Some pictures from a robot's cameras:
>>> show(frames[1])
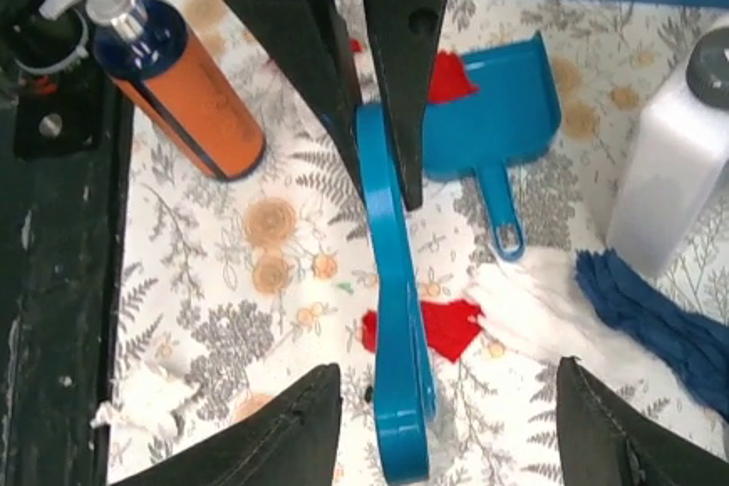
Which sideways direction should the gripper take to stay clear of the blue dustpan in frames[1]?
left
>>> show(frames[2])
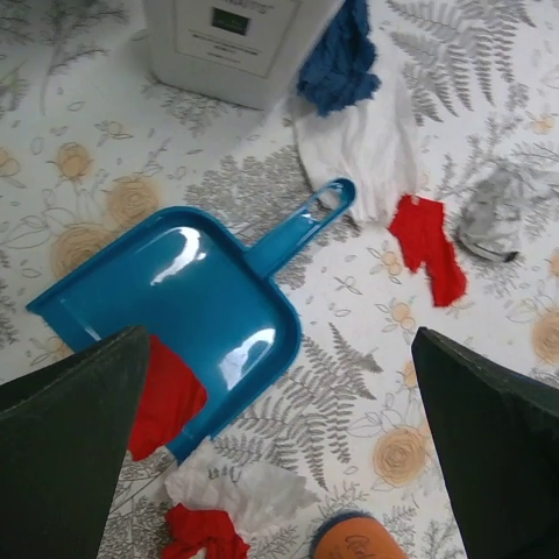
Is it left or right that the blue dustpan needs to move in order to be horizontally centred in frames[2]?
right
